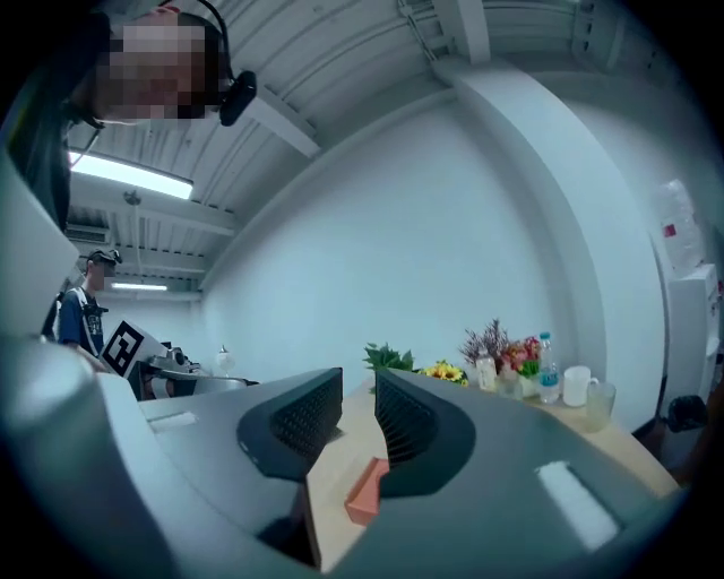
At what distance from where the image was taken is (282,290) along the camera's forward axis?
169.9cm

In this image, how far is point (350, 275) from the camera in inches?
50.09

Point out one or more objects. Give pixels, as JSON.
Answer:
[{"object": "box", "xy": [364, 493]}]

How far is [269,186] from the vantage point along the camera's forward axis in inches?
69.94

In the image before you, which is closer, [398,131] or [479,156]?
[479,156]

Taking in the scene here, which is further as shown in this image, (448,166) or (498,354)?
(448,166)

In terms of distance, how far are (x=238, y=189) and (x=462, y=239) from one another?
2.681 metres

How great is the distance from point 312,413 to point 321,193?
169.7cm

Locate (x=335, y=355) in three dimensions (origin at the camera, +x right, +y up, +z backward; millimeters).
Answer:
(-219, -563, -1326)

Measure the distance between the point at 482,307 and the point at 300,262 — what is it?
1486mm

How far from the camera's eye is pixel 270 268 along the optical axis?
5.962 ft

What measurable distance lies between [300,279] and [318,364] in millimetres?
796

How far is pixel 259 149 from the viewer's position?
4.623 feet

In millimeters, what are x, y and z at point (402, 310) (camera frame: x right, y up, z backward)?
(253, -151, -1064)

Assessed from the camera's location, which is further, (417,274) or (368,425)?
(417,274)

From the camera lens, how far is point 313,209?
1.496 metres

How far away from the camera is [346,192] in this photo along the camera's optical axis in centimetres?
130.9

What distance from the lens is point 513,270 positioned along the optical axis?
28.71 inches
